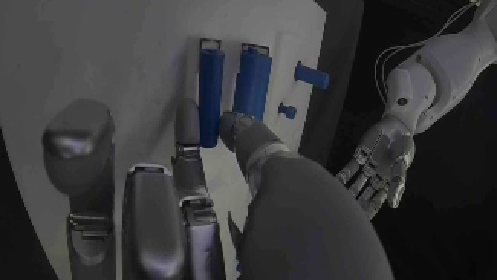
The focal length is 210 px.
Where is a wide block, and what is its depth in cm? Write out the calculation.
Position in the image: (253, 80)
Edge pixels: (235, 79), (269, 85)
Span in the image = √((269 − 235)² + (85 − 79)²) = 35 px
Actual span ≈ 2.8 cm
Depth = focal length × actual span ÷ span in the image = 210 × 2.8 ÷ 35 = 16.8 cm
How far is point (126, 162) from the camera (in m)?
0.125
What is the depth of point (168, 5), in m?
0.110
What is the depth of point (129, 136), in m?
0.122
